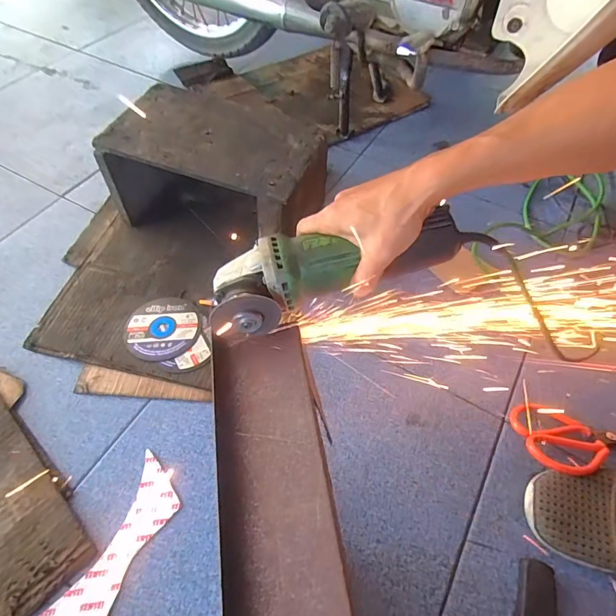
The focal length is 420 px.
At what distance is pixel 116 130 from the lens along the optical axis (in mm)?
600

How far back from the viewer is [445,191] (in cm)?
35.1

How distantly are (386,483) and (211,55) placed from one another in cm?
103.9

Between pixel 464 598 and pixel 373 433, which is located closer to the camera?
pixel 464 598

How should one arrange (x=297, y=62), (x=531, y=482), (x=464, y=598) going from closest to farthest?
(x=464, y=598), (x=531, y=482), (x=297, y=62)

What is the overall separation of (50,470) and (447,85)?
1.043m

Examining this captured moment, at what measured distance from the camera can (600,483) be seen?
1.491ft

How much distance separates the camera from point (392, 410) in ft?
1.756

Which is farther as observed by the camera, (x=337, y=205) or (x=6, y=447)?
(x=6, y=447)

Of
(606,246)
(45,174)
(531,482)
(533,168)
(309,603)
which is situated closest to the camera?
(309,603)

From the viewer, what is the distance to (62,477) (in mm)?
476

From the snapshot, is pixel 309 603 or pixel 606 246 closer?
pixel 309 603

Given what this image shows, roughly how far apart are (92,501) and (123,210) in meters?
0.431

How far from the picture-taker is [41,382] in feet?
1.796

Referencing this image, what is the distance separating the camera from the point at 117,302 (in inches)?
24.14

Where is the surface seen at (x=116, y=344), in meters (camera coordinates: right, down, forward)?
(-0.261, 0.049, 0.567)

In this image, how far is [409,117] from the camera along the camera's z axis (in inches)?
36.53

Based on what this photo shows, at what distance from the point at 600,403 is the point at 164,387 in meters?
0.563

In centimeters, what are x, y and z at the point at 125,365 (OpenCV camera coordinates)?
(-24.2, 7.6, 55.3)

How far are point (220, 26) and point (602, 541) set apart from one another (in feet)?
3.826

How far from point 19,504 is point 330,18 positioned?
691 millimetres

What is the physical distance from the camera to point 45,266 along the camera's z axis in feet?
2.187

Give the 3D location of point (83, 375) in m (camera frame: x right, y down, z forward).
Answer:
(-0.294, 0.089, 0.548)
